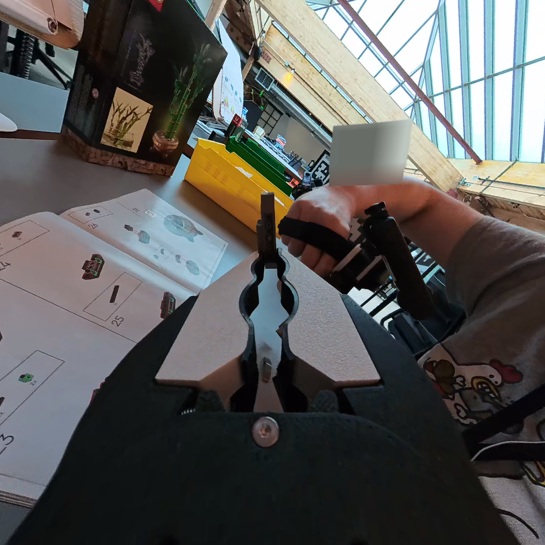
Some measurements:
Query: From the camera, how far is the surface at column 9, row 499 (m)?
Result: 0.109 m
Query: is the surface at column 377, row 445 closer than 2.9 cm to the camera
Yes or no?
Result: no
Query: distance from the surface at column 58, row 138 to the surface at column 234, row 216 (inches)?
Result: 13.5 in
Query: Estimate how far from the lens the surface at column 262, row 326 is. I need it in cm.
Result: 33.1 cm
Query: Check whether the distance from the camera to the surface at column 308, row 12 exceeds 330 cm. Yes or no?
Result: yes
